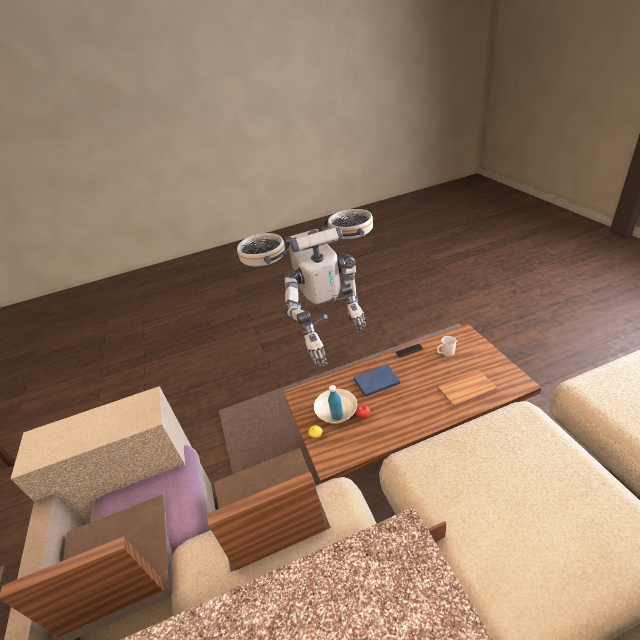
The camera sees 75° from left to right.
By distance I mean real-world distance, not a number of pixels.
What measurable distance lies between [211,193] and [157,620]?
4.308 metres

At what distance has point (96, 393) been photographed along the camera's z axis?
3402 mm

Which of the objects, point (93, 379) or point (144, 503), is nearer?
point (144, 503)

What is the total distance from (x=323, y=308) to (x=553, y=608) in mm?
2892

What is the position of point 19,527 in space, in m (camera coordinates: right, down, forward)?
(-1.833, 1.266, 2.531)

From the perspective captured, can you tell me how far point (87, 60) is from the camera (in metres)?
3.897

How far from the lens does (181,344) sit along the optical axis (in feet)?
12.375

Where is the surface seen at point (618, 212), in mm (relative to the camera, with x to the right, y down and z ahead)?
(2979, -1073, 4142)

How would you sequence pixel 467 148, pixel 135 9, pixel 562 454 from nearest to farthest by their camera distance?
pixel 562 454 < pixel 135 9 < pixel 467 148

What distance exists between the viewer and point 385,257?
4.515 m

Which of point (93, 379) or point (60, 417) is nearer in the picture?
point (60, 417)

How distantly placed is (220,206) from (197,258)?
2.278 ft

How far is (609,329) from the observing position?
318.8 cm

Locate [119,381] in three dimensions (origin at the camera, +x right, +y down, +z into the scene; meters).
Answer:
(-1.682, 0.516, 3.482)

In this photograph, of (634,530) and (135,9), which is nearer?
(634,530)

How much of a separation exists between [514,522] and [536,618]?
299 mm

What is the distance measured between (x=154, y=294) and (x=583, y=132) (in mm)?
4894

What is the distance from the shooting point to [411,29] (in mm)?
4734

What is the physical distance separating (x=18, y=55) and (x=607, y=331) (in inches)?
216.74

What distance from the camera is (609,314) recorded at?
10.895 feet

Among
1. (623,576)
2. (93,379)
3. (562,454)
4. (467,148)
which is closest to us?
(623,576)

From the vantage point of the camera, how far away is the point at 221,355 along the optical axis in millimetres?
3571

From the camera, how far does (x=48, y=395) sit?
3.463 meters
